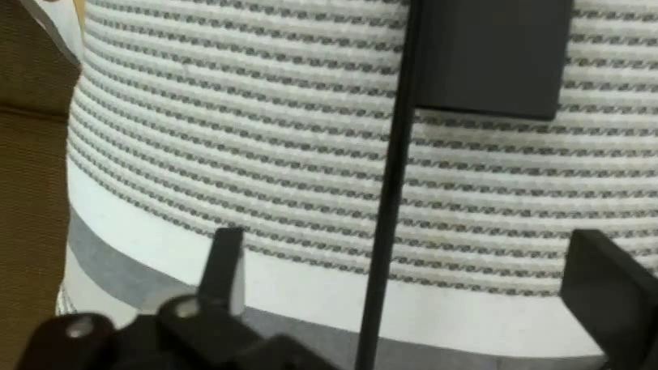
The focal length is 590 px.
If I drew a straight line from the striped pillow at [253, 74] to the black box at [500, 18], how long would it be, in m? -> Roughly 0.082 m.
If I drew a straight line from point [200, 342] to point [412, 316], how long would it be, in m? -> Roughly 0.128 m.
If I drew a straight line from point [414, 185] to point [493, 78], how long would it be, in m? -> Roughly 0.045 m.
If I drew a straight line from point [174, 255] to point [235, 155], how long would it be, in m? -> Roughly 0.055 m.
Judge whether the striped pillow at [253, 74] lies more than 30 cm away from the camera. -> No
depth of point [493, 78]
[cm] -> Depth: 18.2 cm.
